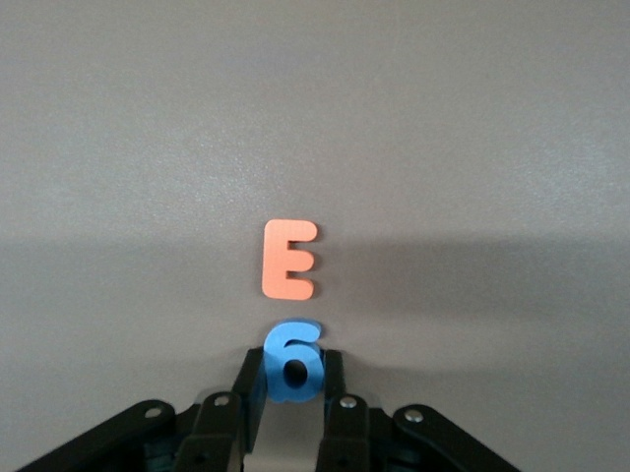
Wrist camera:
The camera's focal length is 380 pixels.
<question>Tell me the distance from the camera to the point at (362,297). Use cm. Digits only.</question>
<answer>15.7</answer>
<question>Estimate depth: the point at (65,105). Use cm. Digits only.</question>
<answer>16.3</answer>
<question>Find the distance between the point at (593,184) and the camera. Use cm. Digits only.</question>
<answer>14.9</answer>
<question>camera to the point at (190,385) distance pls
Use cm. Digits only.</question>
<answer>16.4</answer>
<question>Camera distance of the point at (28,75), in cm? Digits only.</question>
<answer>16.4</answer>
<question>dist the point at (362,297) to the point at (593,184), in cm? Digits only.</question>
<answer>10.1</answer>
